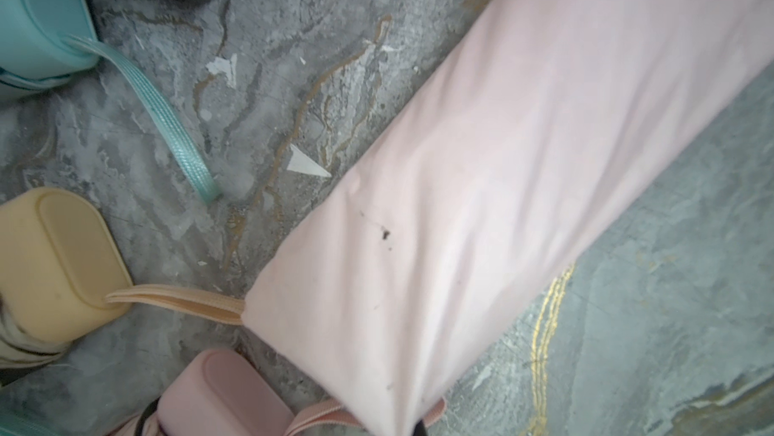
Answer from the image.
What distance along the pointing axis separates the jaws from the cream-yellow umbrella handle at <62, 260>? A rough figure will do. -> 3 centimetres.
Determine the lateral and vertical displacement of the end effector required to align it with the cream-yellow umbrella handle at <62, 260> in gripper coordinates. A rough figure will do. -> Left: 12 centimetres, up: 4 centimetres.
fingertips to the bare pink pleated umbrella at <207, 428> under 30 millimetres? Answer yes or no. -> No.
